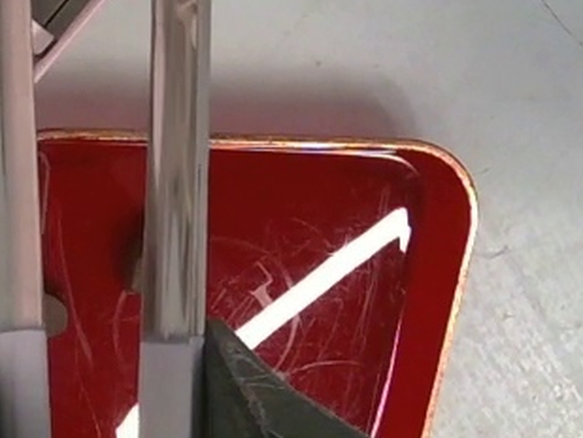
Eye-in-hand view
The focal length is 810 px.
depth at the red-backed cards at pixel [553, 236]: not in frame
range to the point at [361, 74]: 277 mm
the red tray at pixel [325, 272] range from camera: 295 mm
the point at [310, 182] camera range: 280 mm
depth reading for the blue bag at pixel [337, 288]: not visible
